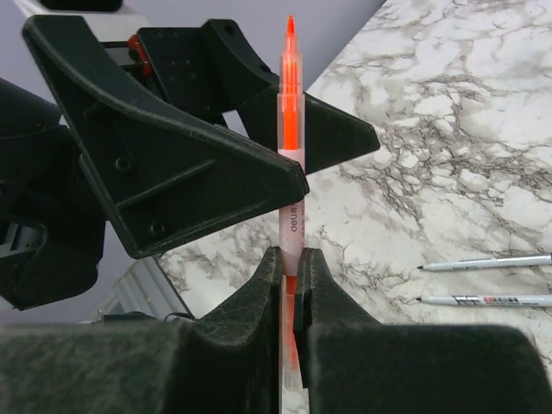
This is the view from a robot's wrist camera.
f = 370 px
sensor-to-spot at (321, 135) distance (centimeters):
18.6
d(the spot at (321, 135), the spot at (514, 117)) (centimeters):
37.1
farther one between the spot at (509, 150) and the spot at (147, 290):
spot at (147, 290)
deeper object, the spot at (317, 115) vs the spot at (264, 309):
spot at (317, 115)
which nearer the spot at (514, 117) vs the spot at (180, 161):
spot at (180, 161)
